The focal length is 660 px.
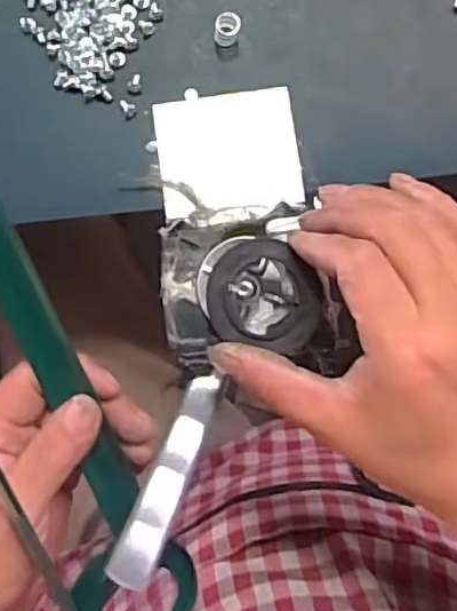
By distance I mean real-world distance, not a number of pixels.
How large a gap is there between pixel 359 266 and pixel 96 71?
0.579 ft

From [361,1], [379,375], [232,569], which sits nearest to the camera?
[379,375]

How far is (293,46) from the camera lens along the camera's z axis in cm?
33.5

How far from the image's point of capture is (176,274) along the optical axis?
0.312 metres

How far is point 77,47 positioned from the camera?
327 mm

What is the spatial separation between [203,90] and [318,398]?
16.6cm

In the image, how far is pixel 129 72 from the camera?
331 millimetres

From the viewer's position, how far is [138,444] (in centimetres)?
30.0

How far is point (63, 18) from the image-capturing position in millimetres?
326

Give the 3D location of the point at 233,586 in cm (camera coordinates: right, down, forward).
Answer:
(0.0, 14.1, 39.1)

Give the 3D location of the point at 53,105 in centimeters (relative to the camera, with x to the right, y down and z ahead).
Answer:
(-9.3, -10.6, 33.0)

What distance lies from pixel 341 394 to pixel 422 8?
0.681 ft

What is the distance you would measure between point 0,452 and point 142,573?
3.04 inches

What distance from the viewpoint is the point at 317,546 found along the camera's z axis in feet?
1.316

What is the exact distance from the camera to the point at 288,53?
1.098ft

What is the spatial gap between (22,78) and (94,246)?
0.705ft

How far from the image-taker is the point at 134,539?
27.9 centimetres

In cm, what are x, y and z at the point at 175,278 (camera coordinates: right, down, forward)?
(-2.5, -1.5, 31.2)

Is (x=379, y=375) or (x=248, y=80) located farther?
(x=248, y=80)

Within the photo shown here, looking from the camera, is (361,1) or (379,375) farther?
(361,1)

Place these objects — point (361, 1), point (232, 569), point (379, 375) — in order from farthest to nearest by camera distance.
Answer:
point (232, 569), point (361, 1), point (379, 375)
